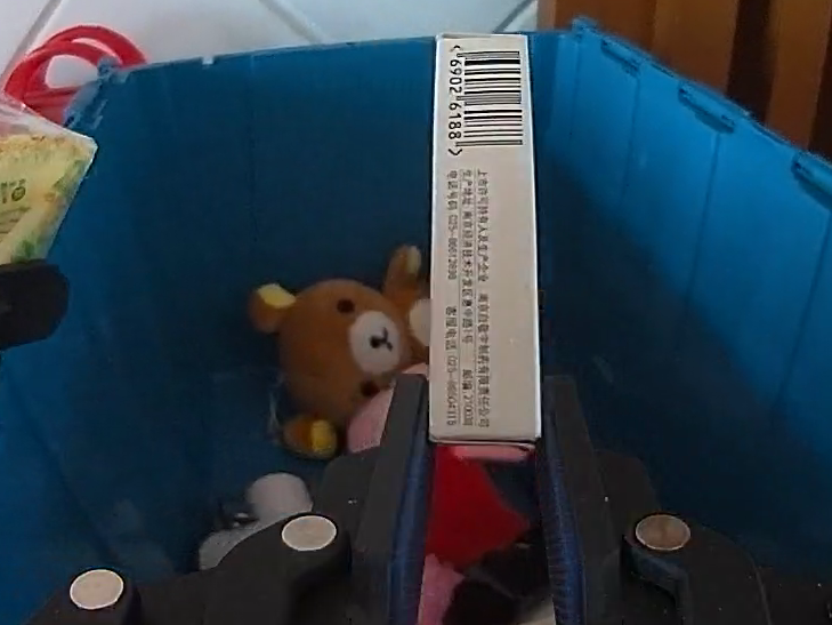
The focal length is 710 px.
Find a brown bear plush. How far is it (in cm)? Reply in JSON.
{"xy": [352, 336], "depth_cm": 50.2}
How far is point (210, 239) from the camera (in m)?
0.54
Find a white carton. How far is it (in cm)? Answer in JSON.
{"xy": [485, 233], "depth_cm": 10.9}
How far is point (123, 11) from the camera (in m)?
0.66
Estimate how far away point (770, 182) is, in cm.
33.6
